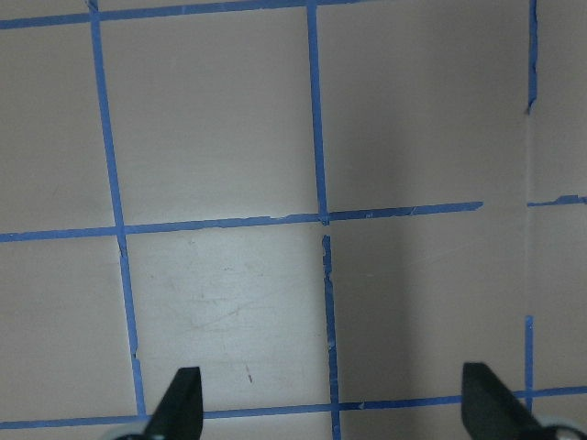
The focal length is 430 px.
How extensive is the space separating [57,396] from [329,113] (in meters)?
0.48

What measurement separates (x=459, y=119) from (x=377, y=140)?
95 mm

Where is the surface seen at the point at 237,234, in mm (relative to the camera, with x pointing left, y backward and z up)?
(70, -502, -15)

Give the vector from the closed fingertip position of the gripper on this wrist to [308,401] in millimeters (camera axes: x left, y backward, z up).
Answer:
(-3, -370, -166)

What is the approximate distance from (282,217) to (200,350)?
193mm

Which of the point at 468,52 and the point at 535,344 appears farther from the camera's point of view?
the point at 535,344

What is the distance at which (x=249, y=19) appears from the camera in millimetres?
469

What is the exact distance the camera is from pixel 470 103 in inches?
18.92

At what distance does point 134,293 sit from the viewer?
51.2 centimetres

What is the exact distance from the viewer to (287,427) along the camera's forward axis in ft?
1.75

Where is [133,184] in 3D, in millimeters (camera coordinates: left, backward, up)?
(189, -494, 43)

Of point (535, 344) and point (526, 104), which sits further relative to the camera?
point (535, 344)

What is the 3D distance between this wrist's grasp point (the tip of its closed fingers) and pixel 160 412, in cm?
6.7

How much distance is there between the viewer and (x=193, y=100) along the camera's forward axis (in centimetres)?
48.1

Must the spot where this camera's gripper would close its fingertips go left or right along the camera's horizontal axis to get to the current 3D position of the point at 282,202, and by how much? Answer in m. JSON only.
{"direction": "left", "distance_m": 0.028}

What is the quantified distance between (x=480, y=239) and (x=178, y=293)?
1.196 feet

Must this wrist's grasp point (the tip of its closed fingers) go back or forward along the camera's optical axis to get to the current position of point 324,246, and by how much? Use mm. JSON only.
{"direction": "forward", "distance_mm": 343}

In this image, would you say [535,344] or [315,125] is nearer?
[315,125]

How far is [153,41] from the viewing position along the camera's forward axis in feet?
1.55

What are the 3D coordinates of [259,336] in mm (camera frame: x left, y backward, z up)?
(45, -519, -141)

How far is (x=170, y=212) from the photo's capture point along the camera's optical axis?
498 millimetres

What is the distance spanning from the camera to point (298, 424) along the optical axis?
534 millimetres

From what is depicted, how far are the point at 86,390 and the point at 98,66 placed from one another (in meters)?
0.39

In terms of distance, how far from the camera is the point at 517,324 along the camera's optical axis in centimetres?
51.6

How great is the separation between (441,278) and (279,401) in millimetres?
251
